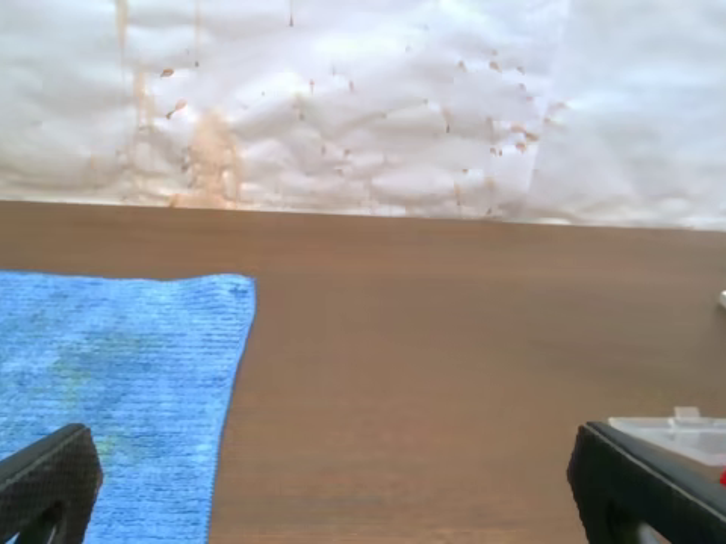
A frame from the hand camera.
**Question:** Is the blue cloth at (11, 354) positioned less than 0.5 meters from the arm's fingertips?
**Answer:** yes

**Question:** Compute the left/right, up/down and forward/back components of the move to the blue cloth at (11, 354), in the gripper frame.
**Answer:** left: 0.244 meters / down: 0.139 meters / forward: 0.208 meters

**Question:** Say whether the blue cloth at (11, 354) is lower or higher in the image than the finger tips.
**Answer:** higher

